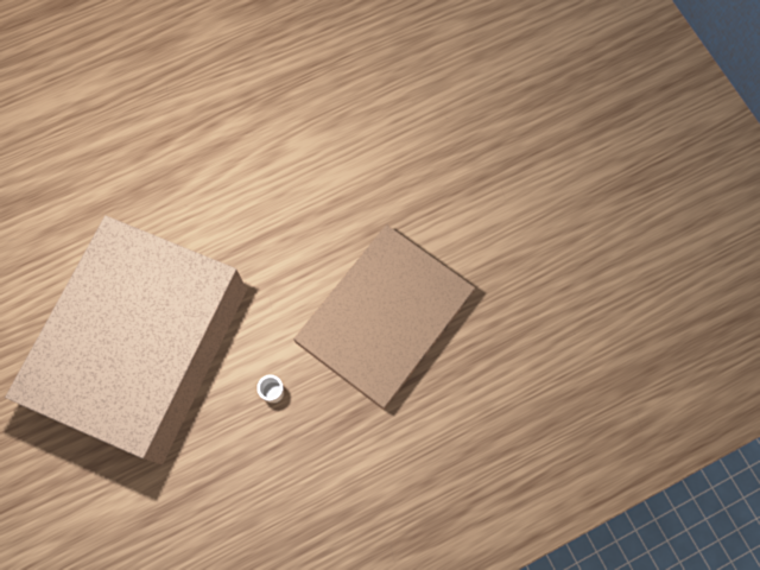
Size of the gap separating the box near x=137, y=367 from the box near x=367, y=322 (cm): 9.3
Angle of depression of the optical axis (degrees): 73
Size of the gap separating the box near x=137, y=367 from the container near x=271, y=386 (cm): 7.7
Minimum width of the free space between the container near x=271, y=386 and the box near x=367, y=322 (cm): 5.4
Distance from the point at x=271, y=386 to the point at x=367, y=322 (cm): 15.5
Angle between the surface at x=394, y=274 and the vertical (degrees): 90
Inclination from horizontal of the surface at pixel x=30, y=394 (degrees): 0
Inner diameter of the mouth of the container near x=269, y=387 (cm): 2.8
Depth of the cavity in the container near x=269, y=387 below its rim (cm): 3.2
